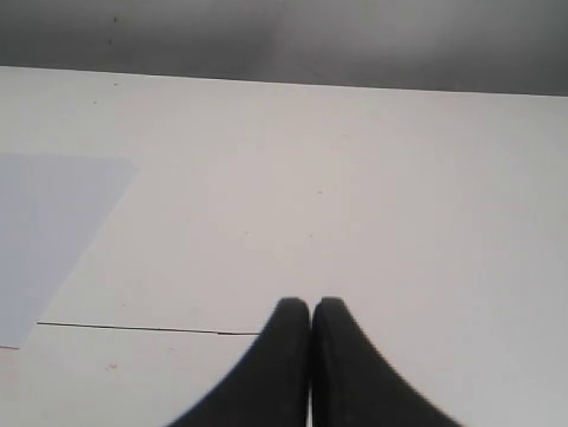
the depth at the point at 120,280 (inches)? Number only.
15
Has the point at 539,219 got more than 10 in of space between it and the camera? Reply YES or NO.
YES
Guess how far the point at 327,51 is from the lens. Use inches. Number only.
28
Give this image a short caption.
Gripper over a nearly empty white surface
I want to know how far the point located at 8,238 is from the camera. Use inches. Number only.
17
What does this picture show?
A dark two-fingered gripper points over a mostly bare, pale surface with a light grey-blue patch at the left, a thin dark line near the gripper, and a grey area beyond the far edge.
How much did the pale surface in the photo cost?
The photo doesn't show its price, so I can't tell.
